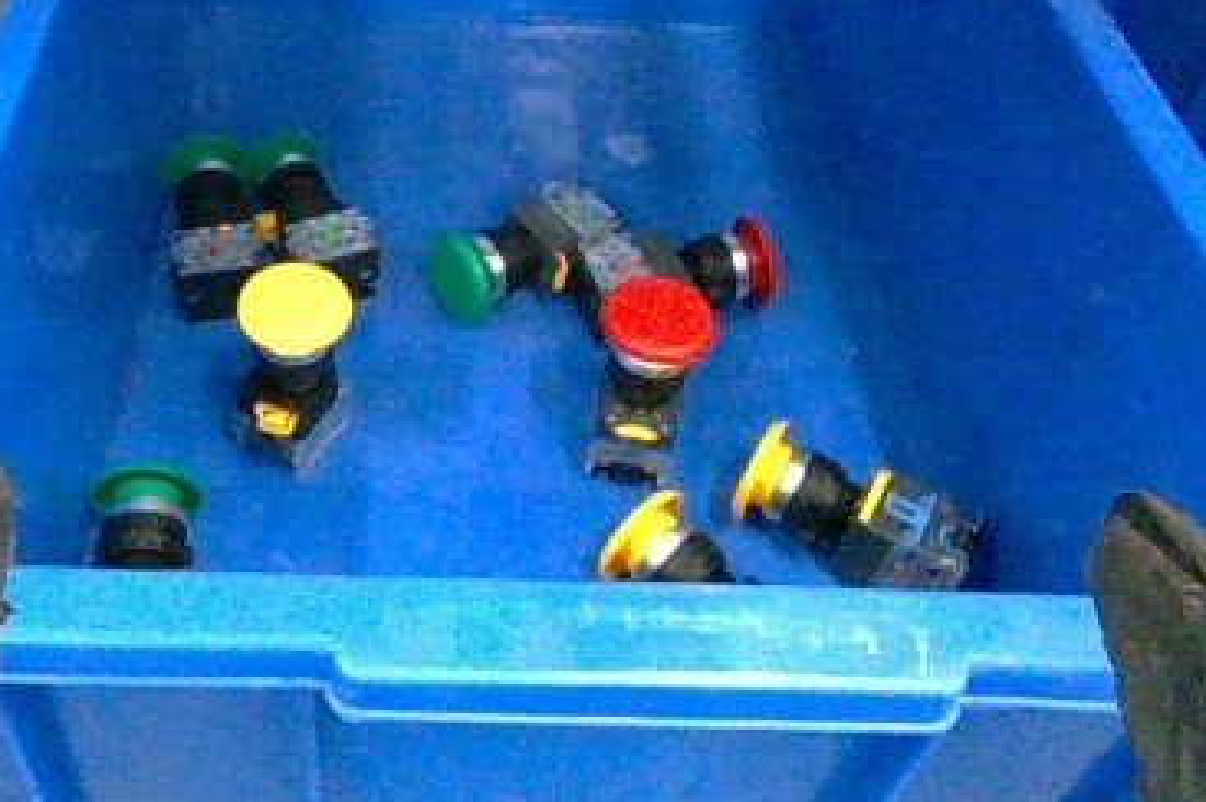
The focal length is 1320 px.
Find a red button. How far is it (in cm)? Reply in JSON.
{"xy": [658, 320], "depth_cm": 44.3}
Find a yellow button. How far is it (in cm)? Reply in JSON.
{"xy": [294, 304], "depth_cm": 45.3}
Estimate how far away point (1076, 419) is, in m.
0.39
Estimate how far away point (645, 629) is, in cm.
25.2
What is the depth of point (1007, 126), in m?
0.45
